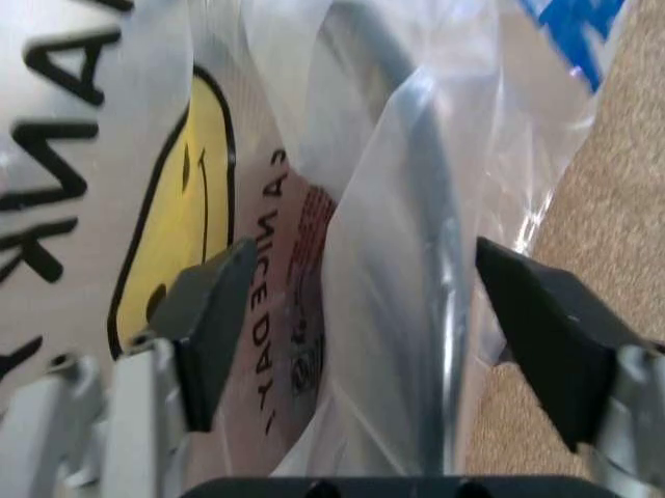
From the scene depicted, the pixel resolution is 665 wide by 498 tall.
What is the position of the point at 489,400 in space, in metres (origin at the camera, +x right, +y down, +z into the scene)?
(0.144, 0.100, 0.300)

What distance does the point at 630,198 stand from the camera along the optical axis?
0.286m

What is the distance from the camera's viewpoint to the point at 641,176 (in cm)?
28.6

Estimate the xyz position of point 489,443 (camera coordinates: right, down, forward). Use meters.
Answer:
(0.140, 0.126, 0.292)

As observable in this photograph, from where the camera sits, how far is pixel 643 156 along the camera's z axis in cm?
28.8

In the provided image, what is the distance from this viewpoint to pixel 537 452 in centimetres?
27.8

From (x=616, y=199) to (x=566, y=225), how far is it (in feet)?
0.134

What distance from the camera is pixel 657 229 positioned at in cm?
27.5

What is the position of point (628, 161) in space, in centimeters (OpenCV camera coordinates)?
(26.2, -6.0, 29.2)

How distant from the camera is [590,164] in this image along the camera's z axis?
0.302 metres

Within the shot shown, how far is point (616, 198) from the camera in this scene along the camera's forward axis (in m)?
0.290

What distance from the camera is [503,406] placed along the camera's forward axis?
0.294 m

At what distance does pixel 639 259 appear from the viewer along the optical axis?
0.276 metres
